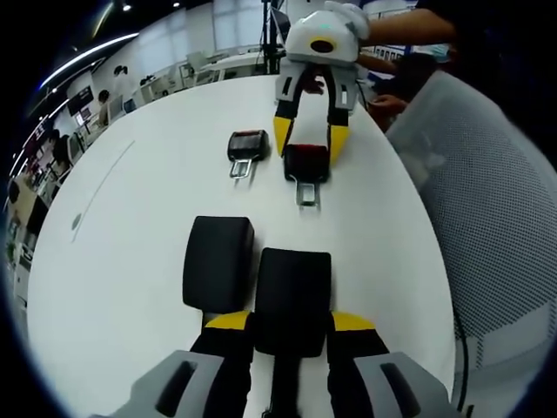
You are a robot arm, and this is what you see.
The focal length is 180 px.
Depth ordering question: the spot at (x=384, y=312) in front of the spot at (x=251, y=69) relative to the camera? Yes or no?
yes

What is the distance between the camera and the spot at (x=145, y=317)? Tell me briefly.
Maybe 5 in.

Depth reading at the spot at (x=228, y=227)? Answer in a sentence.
It's 5 in away.

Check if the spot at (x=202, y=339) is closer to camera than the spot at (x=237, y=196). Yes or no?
yes

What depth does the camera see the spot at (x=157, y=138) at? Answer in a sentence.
It's 12 in away.

